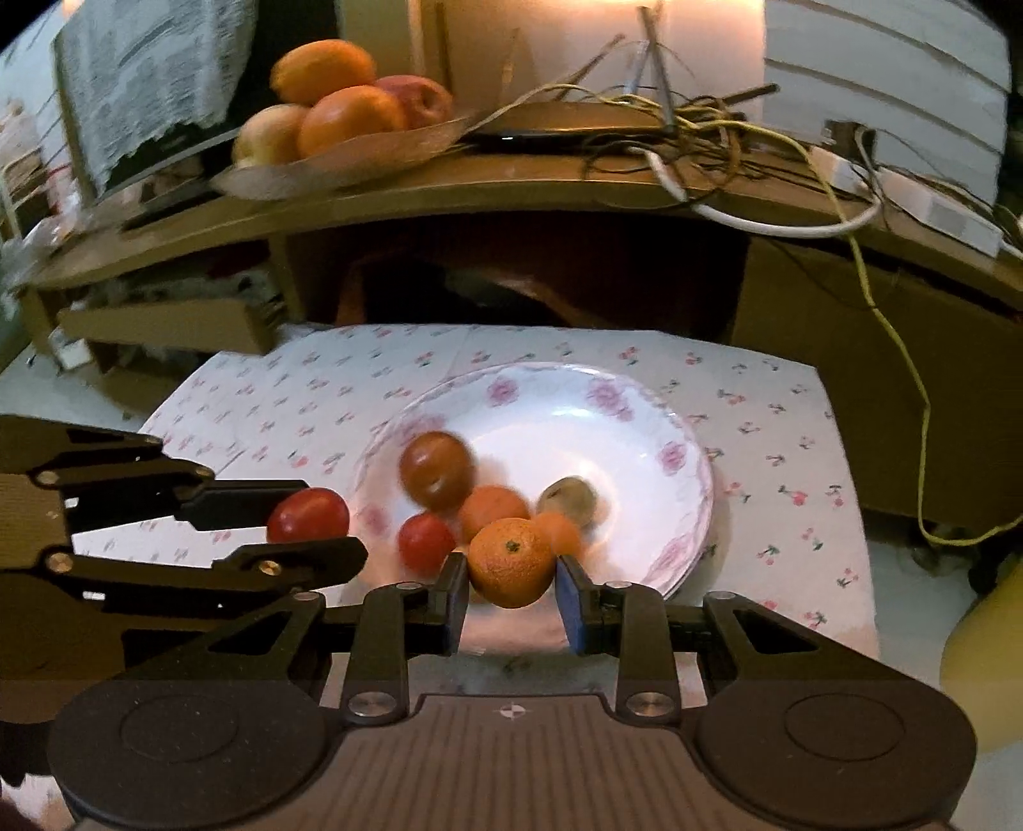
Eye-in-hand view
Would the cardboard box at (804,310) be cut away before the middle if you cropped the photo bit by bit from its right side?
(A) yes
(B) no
A
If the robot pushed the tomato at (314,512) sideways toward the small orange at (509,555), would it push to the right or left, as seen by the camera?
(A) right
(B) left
A
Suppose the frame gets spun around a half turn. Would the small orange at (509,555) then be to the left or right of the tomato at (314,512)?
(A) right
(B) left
B
